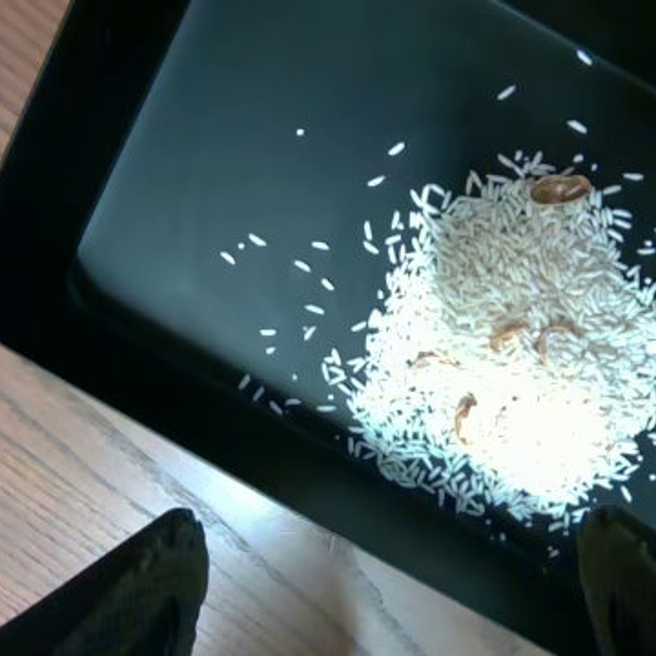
Input: Is the fingertip distance to the black tray located at <121, 303> shorter than 9cm? (Y/N)
Output: N.
